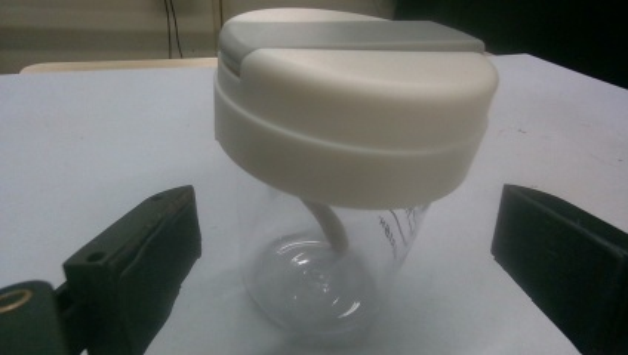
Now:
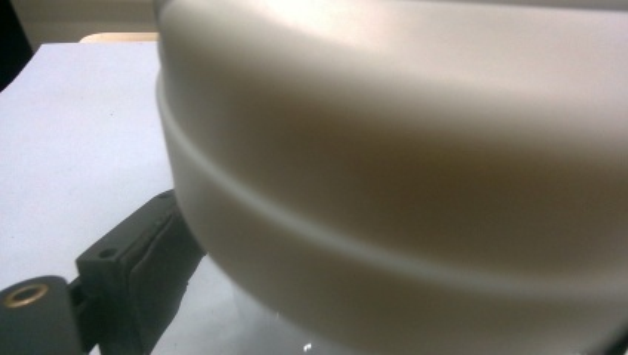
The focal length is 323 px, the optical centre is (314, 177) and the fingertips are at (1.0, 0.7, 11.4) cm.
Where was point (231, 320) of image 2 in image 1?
[232, 283]
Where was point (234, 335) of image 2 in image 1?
[235, 293]
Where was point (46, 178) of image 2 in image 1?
[31, 195]
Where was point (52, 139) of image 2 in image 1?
[27, 162]
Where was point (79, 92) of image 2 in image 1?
[42, 118]
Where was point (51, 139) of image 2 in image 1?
[25, 162]
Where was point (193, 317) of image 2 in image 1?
[198, 285]
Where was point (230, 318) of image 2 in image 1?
[230, 282]
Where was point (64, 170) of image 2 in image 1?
[47, 187]
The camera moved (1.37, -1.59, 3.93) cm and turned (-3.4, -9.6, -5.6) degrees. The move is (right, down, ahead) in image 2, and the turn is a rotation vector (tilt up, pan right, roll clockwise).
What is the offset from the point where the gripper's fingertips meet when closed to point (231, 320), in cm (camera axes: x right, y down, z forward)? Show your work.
Match in image 1: (232, 283)
Lens distortion: small
Without the rotation = (232, 283) rotated by (3.4, 9.6, 5.6) degrees = (280, 254)
Disparity in y = 254 − 320 = -66 px
Pixels from centre = 254 − 177 = 77 px
Depth = (focal length × move down − pixels from centre × move ahead) / disparity = (323 × (-1.59) − 77 × 3.93) / (-66) = (-513.57 − 302.61) / (-66) = -816.18 / (-66) = 12.4 cm
Right of the camera = (x − centre x) × depth / focal length = (231 − 314) × 12.4 / 323 = -3.2 cm
Down from the camera = (y − centre y) × depth / focal length = (320 − 177) × 12.4 / 323 = 5.5 cm
From the fingertips = (right, down, depth) − fingertips = (-3.2, 5.5, 12.4) − (1.0, 0.7, 11.4) = (-4.2, 4.8, 1.0) cm
Between the fingers? no
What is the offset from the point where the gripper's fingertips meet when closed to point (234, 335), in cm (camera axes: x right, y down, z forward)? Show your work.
Match in image 1: (235, 293)
Lens distortion: small
Without the rotation = (235, 293) rotated by (3.4, 9.6, 5.6) degrees = (282, 264)
Disparity in y = 264 − 335 = -71 px
Pixels from centre = 264 − 177 = 87 px
Depth = (focal length × move down − pixels from centre × move ahead) / disparity = (323 × (-1.59) − 87 × 3.93) / (-71) = (-513.57 − 341.91) / (-71) = -855.48 / (-71) = 12.0 cm
Right of the camera = (x − centre x) × depth / focal length = (234 − 314) × 12.0 / 323 = -3.0 cm
Down from the camera = (y − centre y) × depth / focal length = (335 − 177) × 12.0 / 323 = 5.9 cm
From the fingertips = (right, down, depth) − fingertips = (-3.0, 5.9, 12.0) − (1.0, 0.7, 11.4) = (-4.0, 5.2, 0.6) cm
Between the fingers? no
